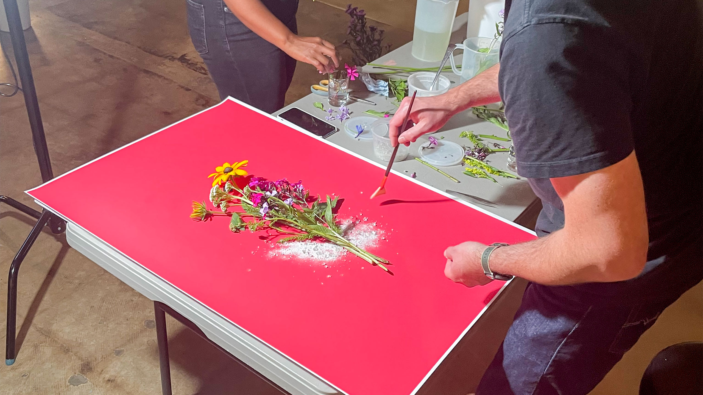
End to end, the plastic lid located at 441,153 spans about ten centimetres.
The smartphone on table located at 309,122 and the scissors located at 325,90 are seventeen centimetres apart.
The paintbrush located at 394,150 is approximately one centimetre in width.
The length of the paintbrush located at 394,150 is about twenty-four centimetres.
